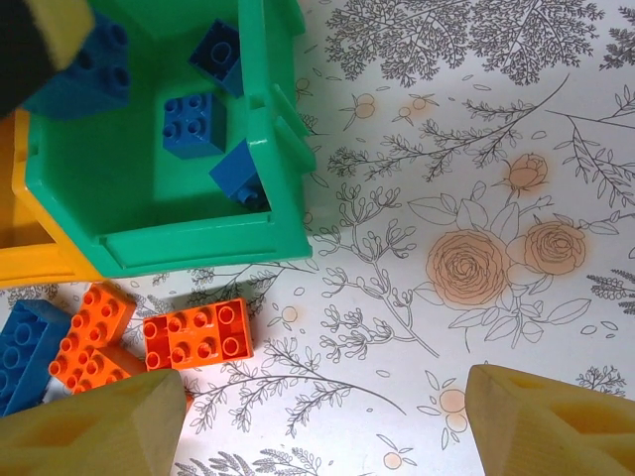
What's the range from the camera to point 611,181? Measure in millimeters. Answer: 182
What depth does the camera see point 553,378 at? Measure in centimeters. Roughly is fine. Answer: 18
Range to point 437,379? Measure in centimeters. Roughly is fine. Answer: 19
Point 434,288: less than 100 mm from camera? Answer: No
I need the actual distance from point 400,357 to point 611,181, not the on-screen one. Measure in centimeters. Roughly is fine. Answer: 13
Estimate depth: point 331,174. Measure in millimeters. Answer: 222
